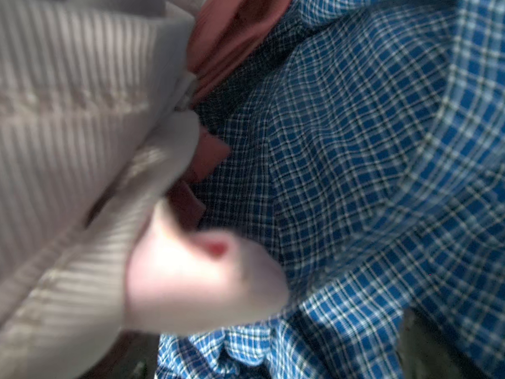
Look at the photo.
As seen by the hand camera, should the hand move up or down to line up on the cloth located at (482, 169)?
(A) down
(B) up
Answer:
B
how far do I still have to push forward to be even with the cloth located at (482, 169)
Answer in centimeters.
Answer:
1.6 cm.
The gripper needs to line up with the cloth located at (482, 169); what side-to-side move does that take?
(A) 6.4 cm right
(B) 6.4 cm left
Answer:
A
